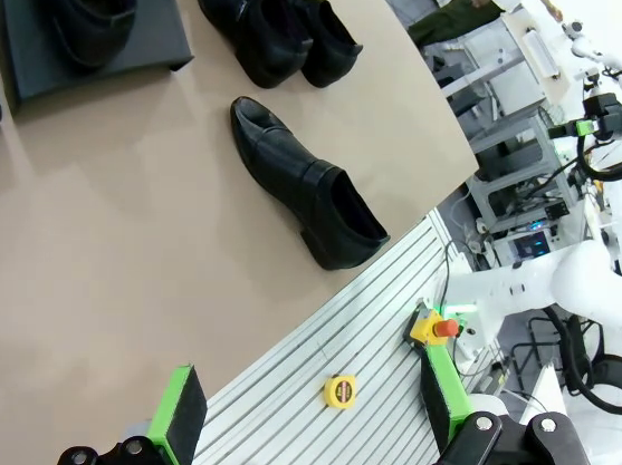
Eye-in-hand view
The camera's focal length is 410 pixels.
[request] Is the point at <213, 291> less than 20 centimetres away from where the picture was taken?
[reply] No.
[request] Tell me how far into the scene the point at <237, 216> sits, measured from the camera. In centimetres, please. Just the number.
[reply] 50.3
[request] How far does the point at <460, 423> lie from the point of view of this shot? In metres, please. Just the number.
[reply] 0.093
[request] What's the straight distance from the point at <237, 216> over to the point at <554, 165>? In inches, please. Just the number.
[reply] 87.4
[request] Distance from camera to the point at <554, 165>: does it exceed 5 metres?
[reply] No.
